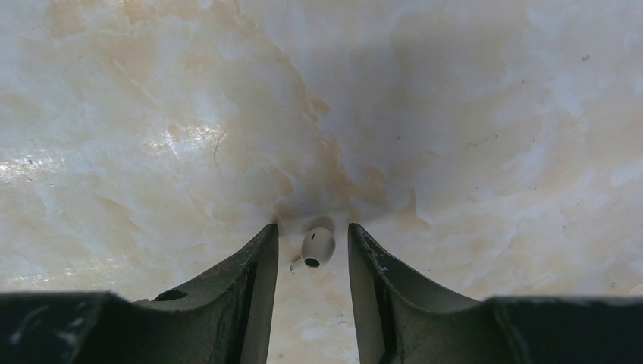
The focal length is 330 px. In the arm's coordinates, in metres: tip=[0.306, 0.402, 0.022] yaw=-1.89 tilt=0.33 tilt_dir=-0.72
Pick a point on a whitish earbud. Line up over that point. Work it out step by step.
Whitish earbud: pixel (318, 246)
Spot straight below the gripper: (312, 229)
Gap right in the picture ≈ 0.001 m
Gap up in the picture ≈ -0.003 m
Picture right, in the arm's axes = (cos(yaw), sin(yaw)) = (cos(-1.89), sin(-1.89)) = (-0.314, -0.949)
Picture up, in the arm's axes = (-sin(yaw), cos(yaw)) = (0.949, -0.314)
Move = gap right × picture right + gap up × picture up = 0.001 × (-0.314, -0.949) + (-0.003) × (0.949, -0.314) = (-0.003, 0.000) m
New position = tip + move = (0.306, 0.402) + (-0.003, 0.000) = (0.303, 0.402) m
Length of the move = √((-0.003)² + 0.000²) = 0.003 m
Lined up to begin with (within 0.02 m)? 0.003 < 0.02, so yes
